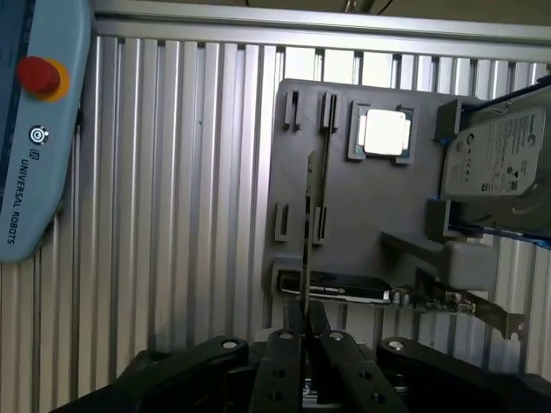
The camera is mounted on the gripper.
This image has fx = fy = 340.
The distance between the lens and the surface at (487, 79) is 35.4 cm.
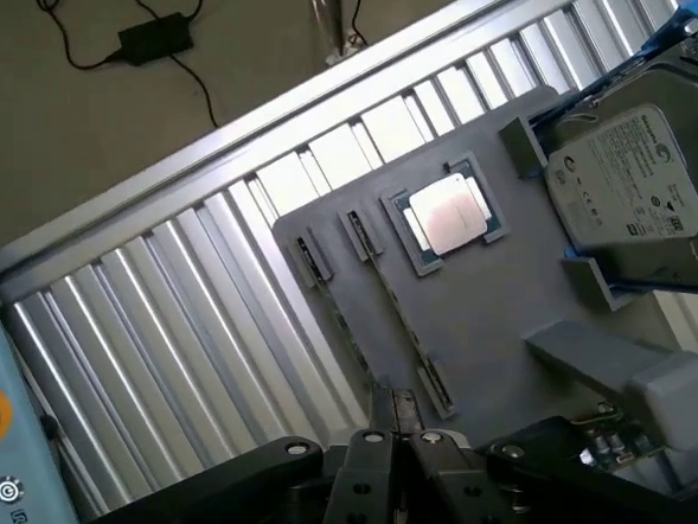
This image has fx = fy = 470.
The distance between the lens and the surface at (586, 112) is 22.6 cm.
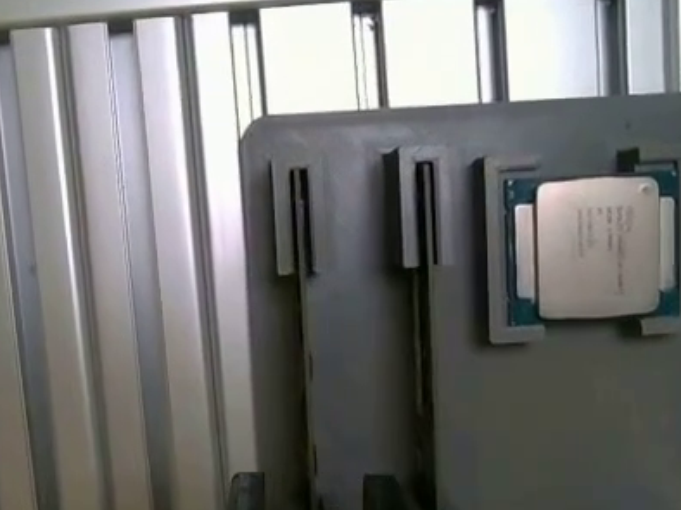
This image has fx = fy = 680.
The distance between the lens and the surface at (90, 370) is 22.1 cm.
